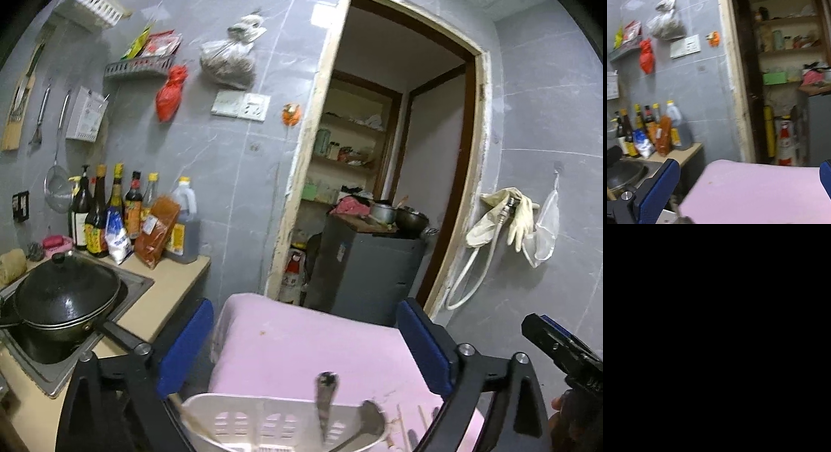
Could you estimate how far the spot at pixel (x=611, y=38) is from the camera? The z-distance from the camera to the spot at pixel (x=611, y=38) is 88.9 centimeters.
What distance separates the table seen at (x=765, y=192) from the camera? The depth of the table seen at (x=765, y=192) is 41.4 centimeters.
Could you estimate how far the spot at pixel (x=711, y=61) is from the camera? The distance from the camera to the spot at pixel (x=711, y=61) is 76.9 centimeters.
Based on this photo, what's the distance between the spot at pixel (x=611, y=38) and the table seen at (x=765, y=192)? Between the spot at pixel (x=611, y=38) and the table seen at (x=765, y=192), the distance is 121.9 centimeters.
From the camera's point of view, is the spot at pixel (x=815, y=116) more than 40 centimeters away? Yes.
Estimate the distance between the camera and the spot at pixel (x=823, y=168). The scene depth at the spot at pixel (x=823, y=168) is 8.9 centimeters.
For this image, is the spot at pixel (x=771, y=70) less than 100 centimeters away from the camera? No.
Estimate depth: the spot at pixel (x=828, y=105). The photo places the spot at pixel (x=828, y=105) at a depth of 92.7 centimeters.
